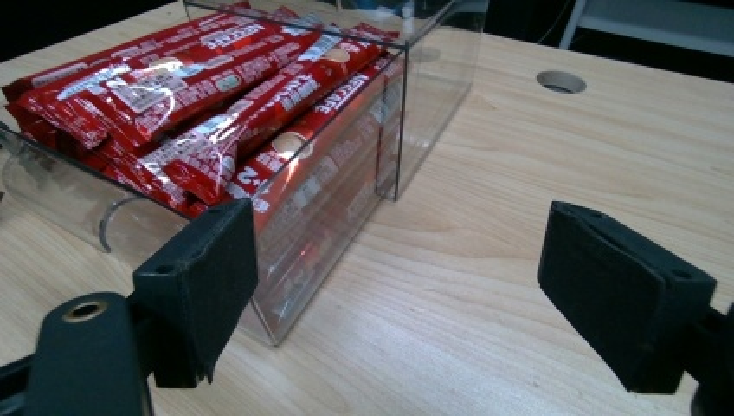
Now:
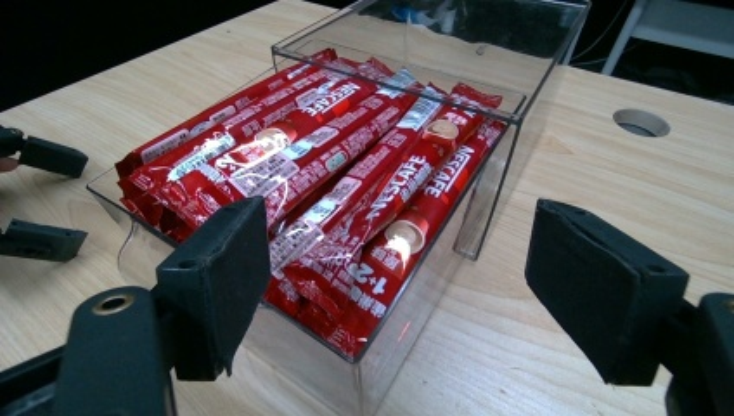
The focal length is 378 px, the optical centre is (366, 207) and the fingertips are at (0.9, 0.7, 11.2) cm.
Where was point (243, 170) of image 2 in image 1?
[130, 86]
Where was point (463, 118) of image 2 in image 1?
[355, 47]
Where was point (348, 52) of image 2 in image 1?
[263, 4]
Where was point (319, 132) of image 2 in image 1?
[214, 59]
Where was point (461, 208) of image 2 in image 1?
[366, 139]
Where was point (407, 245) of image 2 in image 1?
[293, 151]
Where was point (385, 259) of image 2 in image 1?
[269, 163]
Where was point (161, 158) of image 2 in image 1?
[53, 83]
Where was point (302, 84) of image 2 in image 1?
[209, 27]
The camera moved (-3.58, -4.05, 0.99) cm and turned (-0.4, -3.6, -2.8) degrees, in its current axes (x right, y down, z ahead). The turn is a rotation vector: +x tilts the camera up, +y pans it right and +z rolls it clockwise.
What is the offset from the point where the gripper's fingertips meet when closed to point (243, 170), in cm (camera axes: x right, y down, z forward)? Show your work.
Same point in image 1: (130, 86)
Lens distortion: small
Without the rotation = (130, 86) rotated by (0.4, 3.6, 2.8) degrees = (167, 77)
Shift in y = 77 - 170 = -93 px
Pixels from centre = 77 - 207 = -130 px
Depth = (focal length * move down - pixels from centre * move ahead) / shift = (378 * (-4.05) - (-130) * 0.99) / (-93) = (-1530.9 - (-128.7)) / (-93) = -1402.2 / (-93) = 15.1 cm
Right of the camera = (x - centre x) * depth / focal length = (243 - 366) * 15.1 / 378 = -4.9 cm
Down from the camera = (y - centre y) * depth / focal length = (170 - 207) * 15.1 / 378 = -1.5 cm
From the fingertips = (right, down, depth) - fingertips = (-4.9, -1.5, 15.1) - (0.9, 0.7, 11.2) = (-5.8, -2.2, 3.9) cm
Between the fingers? no
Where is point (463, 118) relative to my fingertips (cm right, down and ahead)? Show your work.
Same point in image 1: (355, 47)
Lens distortion: small
Without the rotation = (355, 47) rotated by (0.4, 3.6, 2.8) degrees = (387, 44)
Shift in x = 387 - 463 = -76 px
Pixels from centre = 387 - 366 = 21 px
Depth = (focal length * move right - pixels from centre * move ahead) / shift = (378 * (-3.58) - 21 * 0.99) / (-76) = (-1353.24 - 20.79) / (-76) = -1374.03 / (-76) = 18.1 cm
Right of the camera = (x - centre x) * depth / focal length = (463 - 366) * 18.1 / 378 = 4.6 cm
Down from the camera = (y - centre y) * depth / focal length = (118 - 207) * 18.1 / 378 = -4.3 cm
From the fingertips = (right, down, depth) - fingertips = (4.6, -4.3, 18.1) - (0.9, 0.7, 11.2) = (3.7, -5.0, 6.9) cm
Between the fingers? no
